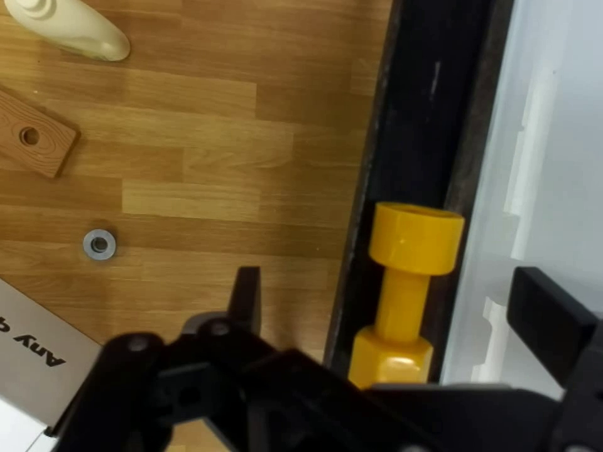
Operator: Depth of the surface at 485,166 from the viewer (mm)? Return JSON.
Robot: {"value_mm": 177}
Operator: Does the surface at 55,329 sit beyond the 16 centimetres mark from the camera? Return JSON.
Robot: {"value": true}
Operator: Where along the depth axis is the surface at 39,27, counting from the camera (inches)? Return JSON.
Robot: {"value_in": 10.7}
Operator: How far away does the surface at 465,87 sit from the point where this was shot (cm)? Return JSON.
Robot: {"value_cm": 17.2}
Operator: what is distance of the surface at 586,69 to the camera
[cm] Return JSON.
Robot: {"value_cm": 16.4}
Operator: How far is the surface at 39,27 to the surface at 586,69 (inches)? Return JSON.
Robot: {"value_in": 11.1}
